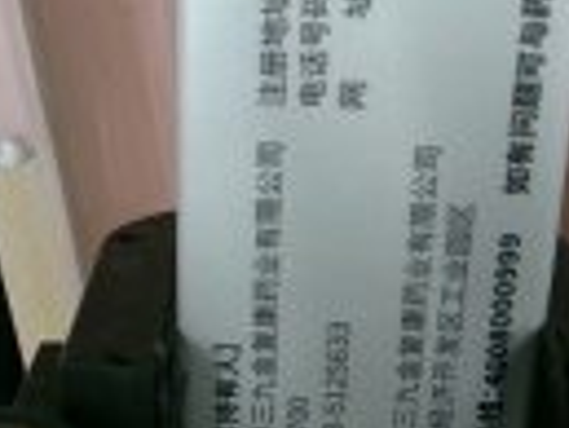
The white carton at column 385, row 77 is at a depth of 74 mm.
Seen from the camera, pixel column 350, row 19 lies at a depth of 72 mm.
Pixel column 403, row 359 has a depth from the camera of 81 mm.
